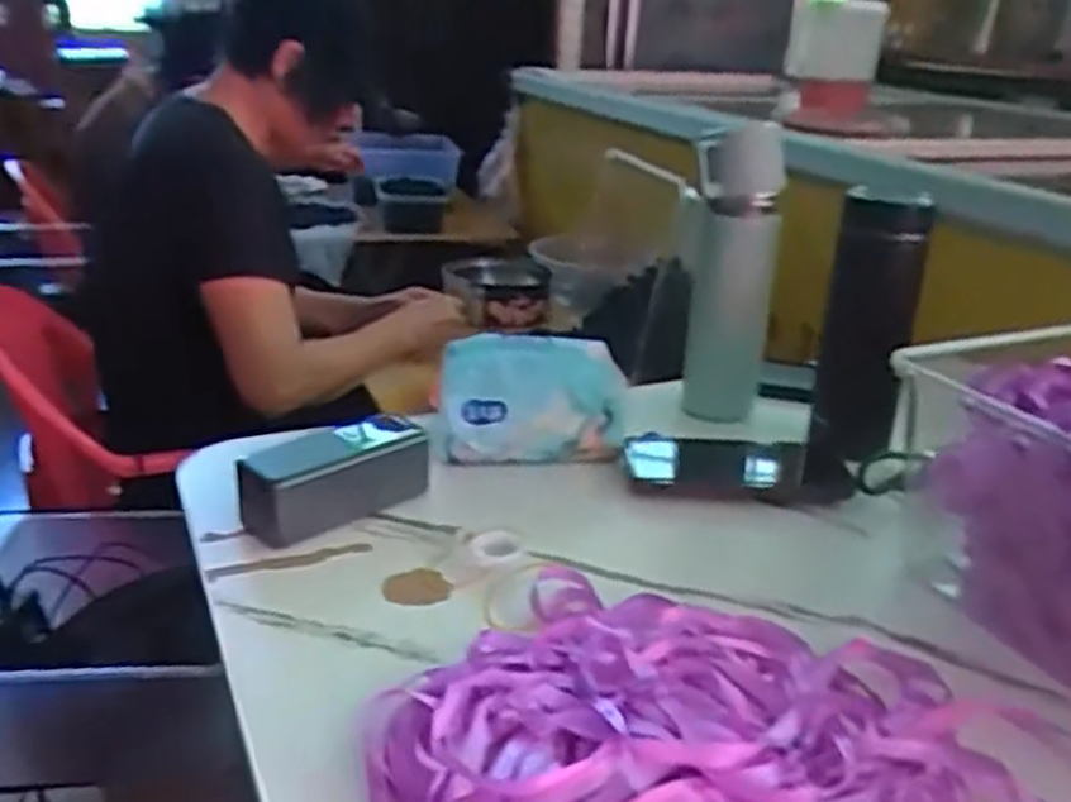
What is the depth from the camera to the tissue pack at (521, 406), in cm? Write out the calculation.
Edges: (439, 397), (625, 397)
True size across the line of sight ≈ 14.9 cm
Size in pixels = 625 - 439 = 186 px
Focal length ≈ 970 px
Distance = focal length * true size / size in pixels = 970 * 14.9 / 186 = 77.7 cm
